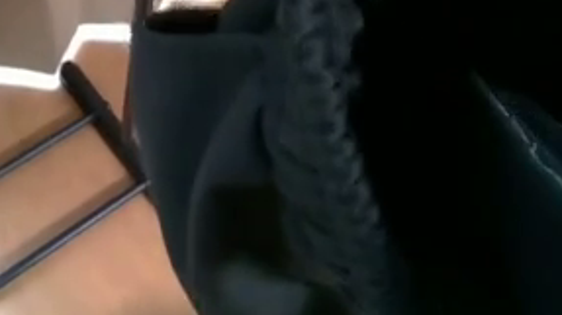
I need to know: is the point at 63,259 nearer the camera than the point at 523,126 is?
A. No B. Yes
A
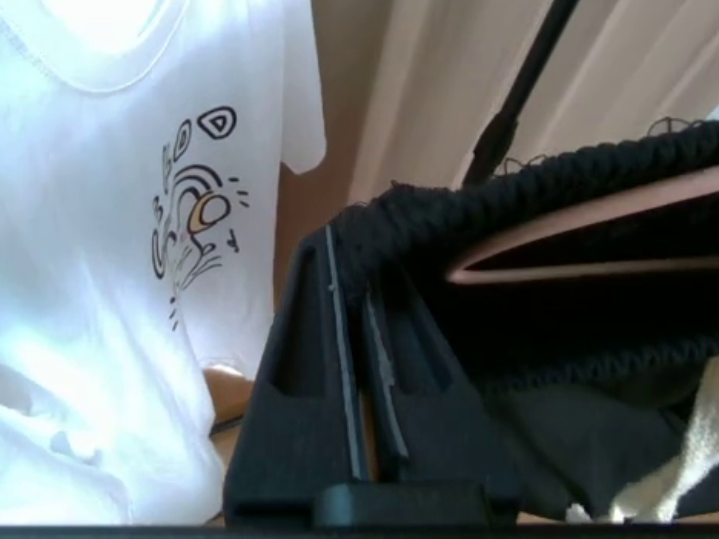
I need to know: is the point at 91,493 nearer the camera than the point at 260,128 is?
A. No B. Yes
B
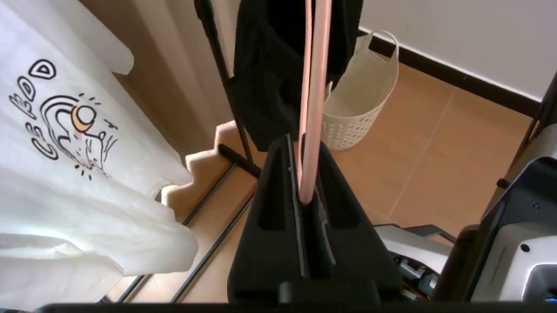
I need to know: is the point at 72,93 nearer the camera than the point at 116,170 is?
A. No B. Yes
B
